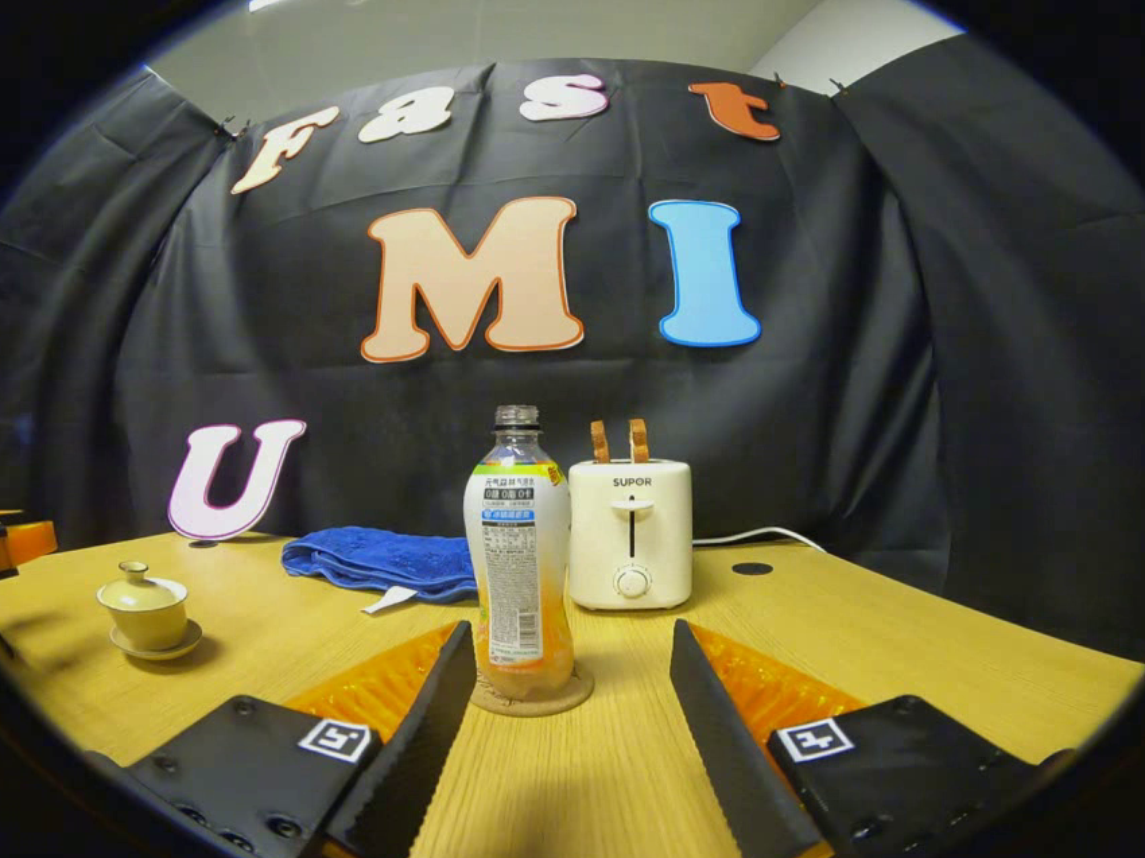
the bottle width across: 5.6cm.
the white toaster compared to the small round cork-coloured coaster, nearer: The small round cork-coloured coaster.
